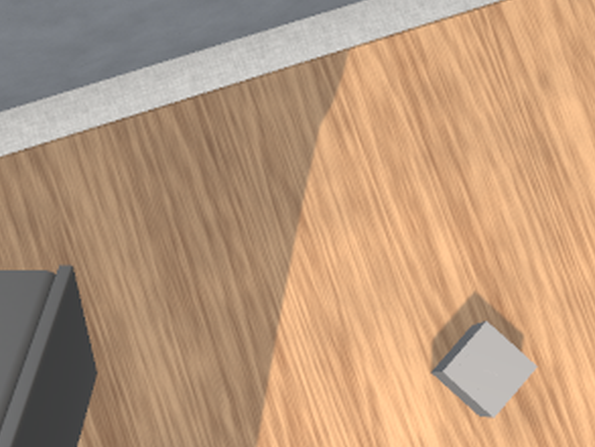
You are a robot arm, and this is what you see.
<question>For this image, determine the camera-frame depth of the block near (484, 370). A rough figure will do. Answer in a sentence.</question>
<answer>As far as I can tell, the block near (484, 370) is 17 inches from the camera.</answer>
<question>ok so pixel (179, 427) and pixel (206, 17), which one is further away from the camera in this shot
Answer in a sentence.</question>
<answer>Comparing pixel (206, 17) and pixel (179, 427), the more distant object is pixel (206, 17).</answer>
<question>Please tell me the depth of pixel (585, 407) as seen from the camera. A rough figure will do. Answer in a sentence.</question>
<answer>Along the camera's viewing axis, pixel (585, 407) is 18 inches out.</answer>
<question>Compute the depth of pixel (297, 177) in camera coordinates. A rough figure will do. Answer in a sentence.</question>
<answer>Measured from the camera, pixel (297, 177) is 18 inches away.</answer>
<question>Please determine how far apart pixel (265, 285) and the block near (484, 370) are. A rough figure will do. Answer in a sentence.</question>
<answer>Taking depth into account, pixel (265, 285) and the block near (484, 370) are 4 inches apart.</answer>
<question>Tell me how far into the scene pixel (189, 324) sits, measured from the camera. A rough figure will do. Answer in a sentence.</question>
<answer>The distance from the camera to pixel (189, 324) comes out to 18 inches.</answer>
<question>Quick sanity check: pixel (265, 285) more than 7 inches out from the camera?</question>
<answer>Yes.</answer>
